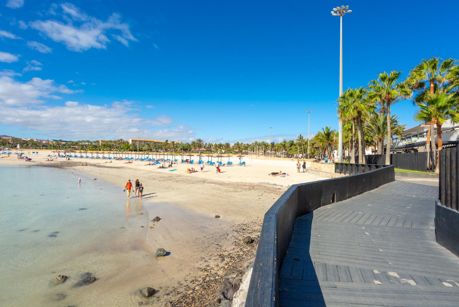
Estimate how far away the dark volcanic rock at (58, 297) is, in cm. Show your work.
Opposite edges: (52, 297), (65, 296)
True span ≈ 35.8 cm
Apparent span = √((65 - 52)² + (297 - 296)²) = 13 px
Focal length ≈ 230 px
Distance = focal length · true span / apparent span = 230 · 35.8 / 13 = 633.4 cm
